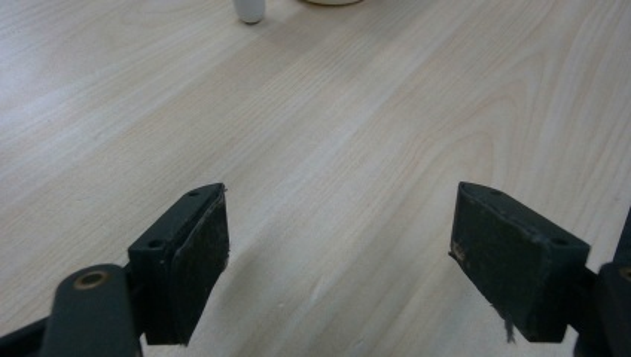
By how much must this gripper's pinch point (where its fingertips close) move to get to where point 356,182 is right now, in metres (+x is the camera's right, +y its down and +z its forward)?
(0.007, -0.005, 0.021)

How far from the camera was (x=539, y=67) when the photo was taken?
6.84 inches

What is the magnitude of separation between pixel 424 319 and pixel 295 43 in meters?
0.148

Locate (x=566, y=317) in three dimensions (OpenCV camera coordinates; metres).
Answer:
(0.051, 0.028, 0.065)

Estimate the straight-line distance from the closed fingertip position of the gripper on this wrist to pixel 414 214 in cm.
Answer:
3.3

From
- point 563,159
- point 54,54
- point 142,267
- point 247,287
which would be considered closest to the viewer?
point 142,267

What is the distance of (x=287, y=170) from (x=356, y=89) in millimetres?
58

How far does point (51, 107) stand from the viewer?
0.486ft

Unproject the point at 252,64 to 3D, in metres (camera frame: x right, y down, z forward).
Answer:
(-0.032, -0.059, 0.167)

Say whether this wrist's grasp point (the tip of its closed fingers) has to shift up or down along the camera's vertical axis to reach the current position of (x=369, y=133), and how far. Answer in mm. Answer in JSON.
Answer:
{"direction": "up", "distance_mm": 27}

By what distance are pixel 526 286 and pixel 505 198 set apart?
0.076 ft

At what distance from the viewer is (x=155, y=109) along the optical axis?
150mm

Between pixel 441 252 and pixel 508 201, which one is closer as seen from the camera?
pixel 508 201

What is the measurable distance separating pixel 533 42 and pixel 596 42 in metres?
0.038

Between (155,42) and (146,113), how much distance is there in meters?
0.052

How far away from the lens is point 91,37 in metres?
0.174

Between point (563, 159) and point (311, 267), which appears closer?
point (311, 267)

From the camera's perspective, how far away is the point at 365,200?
12.9cm

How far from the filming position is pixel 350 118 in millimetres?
151

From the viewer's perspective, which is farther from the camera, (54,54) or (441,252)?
(54,54)

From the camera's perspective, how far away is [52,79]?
157 millimetres

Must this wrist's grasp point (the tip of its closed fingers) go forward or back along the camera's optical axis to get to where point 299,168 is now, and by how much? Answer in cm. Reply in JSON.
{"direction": "forward", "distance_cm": 2.3}

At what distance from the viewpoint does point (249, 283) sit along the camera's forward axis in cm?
11.1

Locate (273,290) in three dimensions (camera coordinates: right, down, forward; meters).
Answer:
(-0.014, 0.039, 0.110)

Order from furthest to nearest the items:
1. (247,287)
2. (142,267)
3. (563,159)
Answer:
(563,159), (247,287), (142,267)

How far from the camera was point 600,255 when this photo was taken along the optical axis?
4.73 inches

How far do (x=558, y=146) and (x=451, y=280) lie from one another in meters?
0.087
